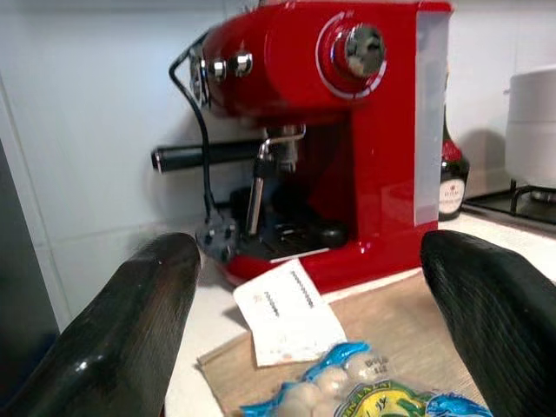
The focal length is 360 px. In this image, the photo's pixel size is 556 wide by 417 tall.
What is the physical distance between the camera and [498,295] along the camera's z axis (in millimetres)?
66

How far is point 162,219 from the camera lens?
50.0cm

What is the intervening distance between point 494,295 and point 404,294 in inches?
10.71

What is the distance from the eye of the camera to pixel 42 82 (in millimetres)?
420

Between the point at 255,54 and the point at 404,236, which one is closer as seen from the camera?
the point at 255,54

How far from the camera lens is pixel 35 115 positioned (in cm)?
42.5

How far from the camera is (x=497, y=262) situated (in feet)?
0.233

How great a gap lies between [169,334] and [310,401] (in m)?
0.142

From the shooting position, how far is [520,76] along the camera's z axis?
504mm

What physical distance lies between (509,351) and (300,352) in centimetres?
19.1

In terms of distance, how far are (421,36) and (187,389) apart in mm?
363

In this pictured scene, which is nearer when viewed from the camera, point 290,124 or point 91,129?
point 290,124

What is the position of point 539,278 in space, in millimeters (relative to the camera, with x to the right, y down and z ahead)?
(50, 13, 66)

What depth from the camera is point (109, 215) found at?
476 mm

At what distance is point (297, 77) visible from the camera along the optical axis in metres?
0.295

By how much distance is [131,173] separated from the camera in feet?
1.553

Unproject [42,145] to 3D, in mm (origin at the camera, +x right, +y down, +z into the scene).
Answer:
(-298, -81, 433)

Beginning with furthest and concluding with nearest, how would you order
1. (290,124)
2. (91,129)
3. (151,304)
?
(91,129)
(290,124)
(151,304)

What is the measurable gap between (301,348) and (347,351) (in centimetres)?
3.3

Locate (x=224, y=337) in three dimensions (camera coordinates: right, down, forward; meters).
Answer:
(-0.044, 0.103, 0.280)

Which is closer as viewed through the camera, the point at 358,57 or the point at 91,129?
the point at 358,57

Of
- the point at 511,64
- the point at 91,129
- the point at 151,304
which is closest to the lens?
the point at 151,304

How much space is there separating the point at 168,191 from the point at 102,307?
0.452m
